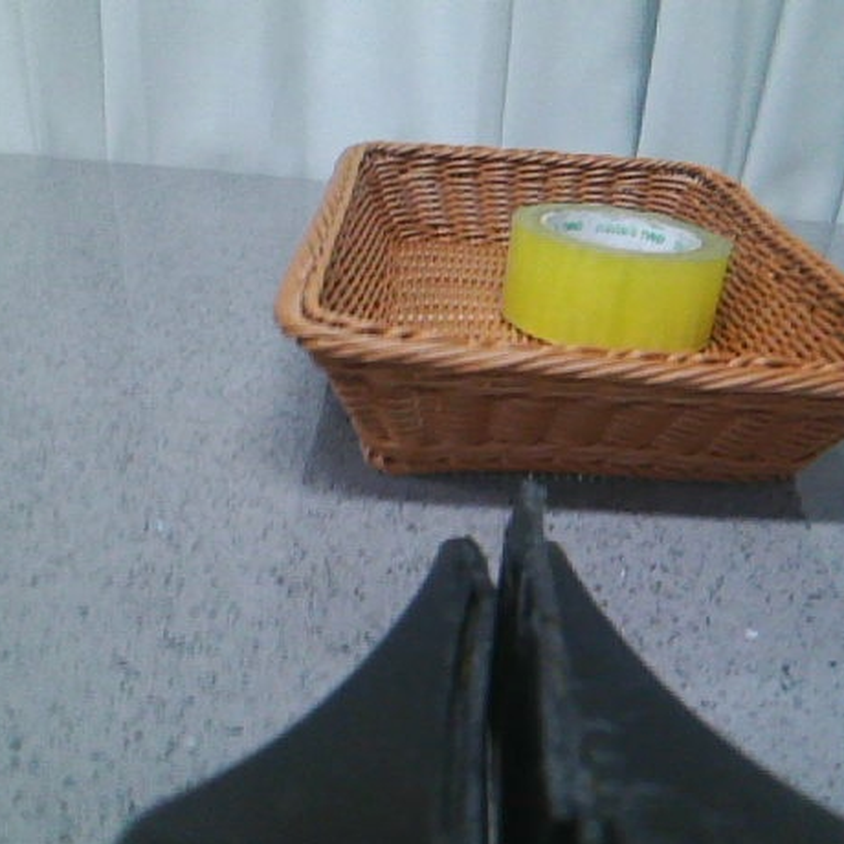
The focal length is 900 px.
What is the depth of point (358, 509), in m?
0.318
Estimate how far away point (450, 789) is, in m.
0.064
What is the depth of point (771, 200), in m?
0.797
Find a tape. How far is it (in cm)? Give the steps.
Pixel: (604, 276)
Edges: (506, 264), (721, 292)
Span in pixels = √((721 − 506)² + (292 − 264)²) = 217 px
Real span ≈ 10.5 cm
Distance = focal length × real span / span in pixels = 900 × 10.5 / 217 = 43.5 cm
